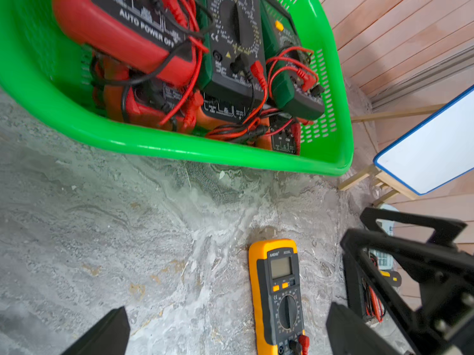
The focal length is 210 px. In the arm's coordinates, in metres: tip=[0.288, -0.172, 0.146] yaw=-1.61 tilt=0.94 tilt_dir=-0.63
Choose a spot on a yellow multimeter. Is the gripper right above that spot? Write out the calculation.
Yellow multimeter: pixel (272, 255)
Spot straight below the gripper: (141, 284)
Offset right in the picture ≈ 0.145 m
Offset up in the picture ≈ 0.025 m
Picture right, in the arm's axes = (cos(yaw), sin(yaw)) = (cos(-1.61), sin(-1.61)) = (-0.039, -0.999)
Picture up, in the arm's axes = (-sin(yaw), cos(yaw)) = (0.999, -0.039)
Move = offset right · picture right + offset up · picture up = 0.145 · (-0.039, -0.999) + 0.025 · (0.999, -0.039) = (0.019, -0.146) m
New position = tip + move = (0.288, -0.172) + (0.019, -0.146) = (0.307, -0.318) m
Length of the move = √(0.019² + (-0.146)²) = 0.147 m
Lined up (within 0.02 m)? 0.147 ≥ 0.02, so no
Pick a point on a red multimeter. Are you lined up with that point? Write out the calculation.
Red multimeter: pixel (122, 28)
Spot straight below the gripper: (141, 284)
Offset right in the picture ≈ -0.054 m
Offset up in the picture ≈ 0.138 m
Picture right, in the arm's axes = (cos(yaw), sin(yaw)) = (cos(-1.61), sin(-1.61)) = (-0.039, -0.999)
Picture up, in the arm's axes = (-sin(yaw), cos(yaw)) = (0.999, -0.039)
Move = offset right · picture right + offset up · picture up = -0.054 · (-0.039, -0.999) + 0.138 · (0.999, -0.039) = (0.140, 0.049) m
New position = tip + move = (0.288, -0.172) + (0.140, 0.049) = (0.428, -0.123) m
Length of the move = √(0.140² + 0.049²) = 0.148 m
Lined up (within 0.02 m)? 0.148 ≥ 0.02, so no
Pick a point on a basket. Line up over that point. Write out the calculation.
Basket: pixel (14, 52)
Spot straight below the gripper: (141, 284)
Offset right in the picture ≈ -0.093 m
Offset up in the picture ≈ 0.107 m
Picture right, in the arm's axes = (cos(yaw), sin(yaw)) = (cos(-1.61), sin(-1.61)) = (-0.039, -0.999)
Picture up, in the arm's axes = (-sin(yaw), cos(yaw)) = (0.999, -0.039)
Move = offset right · picture right + offset up · picture up = -0.093 · (-0.039, -0.999) + 0.107 · (0.999, -0.039) = (0.111, 0.089) m
New position = tip + move = (0.288, -0.172) + (0.111, 0.089) = (0.399, -0.083) m
Length of the move = √(0.111² + 0.089²) = 0.142 m
Lined up already (within 0.02 m)? 0.142 ≥ 0.02, so no
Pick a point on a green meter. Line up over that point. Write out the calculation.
Green meter: pixel (301, 103)
Spot straight below the gripper: (141, 284)
Offset right in the picture ≈ 0.129 m
Offset up in the picture ≈ 0.180 m
Picture right, in the arm's axes = (cos(yaw), sin(yaw)) = (cos(-1.61), sin(-1.61)) = (-0.039, -0.999)
Picture up, in the arm's axes = (-sin(yaw), cos(yaw)) = (0.999, -0.039)
Move = offset right · picture right + offset up · picture up = 0.129 · (-0.039, -0.999) + 0.180 · (0.999, -0.039) = (0.175, -0.136) m
New position = tip + move = (0.288, -0.172) + (0.175, -0.136) = (0.463, -0.308) m
Length of the move = √(0.175² + (-0.136)²) = 0.222 m
Lined up already (within 0.02 m)? 0.222 ≥ 0.02, so no
